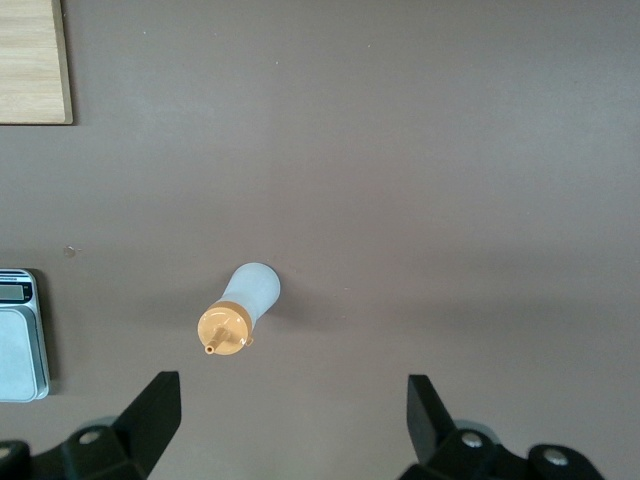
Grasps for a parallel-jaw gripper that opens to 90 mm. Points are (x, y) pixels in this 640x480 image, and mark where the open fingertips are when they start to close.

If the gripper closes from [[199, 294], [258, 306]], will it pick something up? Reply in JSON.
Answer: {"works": false, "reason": "slips"}

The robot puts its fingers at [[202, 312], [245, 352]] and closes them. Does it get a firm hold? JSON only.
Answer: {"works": true}

